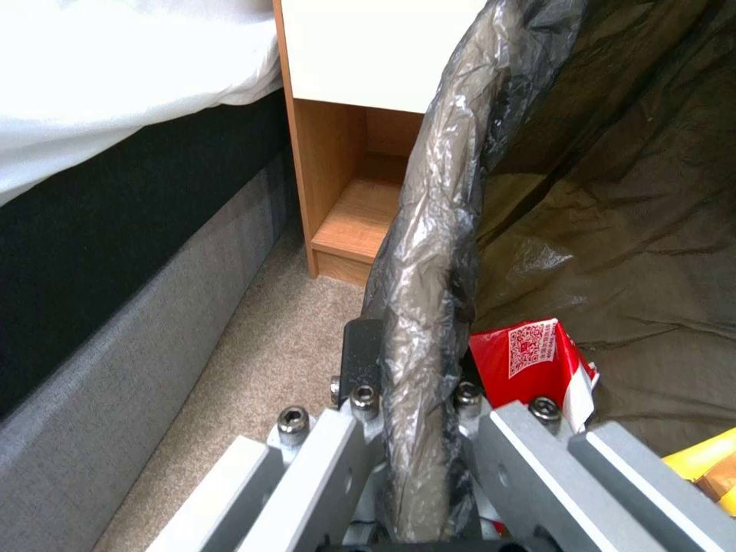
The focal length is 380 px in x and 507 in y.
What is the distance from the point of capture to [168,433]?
50.1 cm

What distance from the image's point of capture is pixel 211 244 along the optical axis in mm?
526

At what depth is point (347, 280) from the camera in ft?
2.180

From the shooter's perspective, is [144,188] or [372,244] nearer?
[144,188]

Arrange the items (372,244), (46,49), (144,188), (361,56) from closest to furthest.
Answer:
(46,49) < (144,188) < (361,56) < (372,244)

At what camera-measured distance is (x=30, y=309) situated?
0.311 meters

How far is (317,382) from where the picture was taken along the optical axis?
545 mm

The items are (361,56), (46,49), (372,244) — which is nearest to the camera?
(46,49)

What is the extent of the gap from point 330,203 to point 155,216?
32.7cm

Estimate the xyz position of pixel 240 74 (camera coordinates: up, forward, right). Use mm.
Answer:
(185, 464, -159)

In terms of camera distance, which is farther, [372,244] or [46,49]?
[372,244]

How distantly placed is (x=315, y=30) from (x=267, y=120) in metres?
0.140

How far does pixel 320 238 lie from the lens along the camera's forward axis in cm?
65.0

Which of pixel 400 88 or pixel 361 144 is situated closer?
pixel 400 88

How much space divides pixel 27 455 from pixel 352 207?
0.504 m

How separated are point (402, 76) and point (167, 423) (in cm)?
46.8

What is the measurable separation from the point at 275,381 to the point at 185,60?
33.0cm

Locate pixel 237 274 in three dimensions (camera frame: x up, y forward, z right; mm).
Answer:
(-1, 607, -212)

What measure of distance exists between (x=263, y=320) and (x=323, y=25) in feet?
1.129

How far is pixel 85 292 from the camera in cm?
35.3

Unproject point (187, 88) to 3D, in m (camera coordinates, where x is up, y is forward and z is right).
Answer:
(0.147, 0.395, -0.191)

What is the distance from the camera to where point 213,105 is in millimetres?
441

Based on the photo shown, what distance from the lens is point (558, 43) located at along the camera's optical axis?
12.4 cm
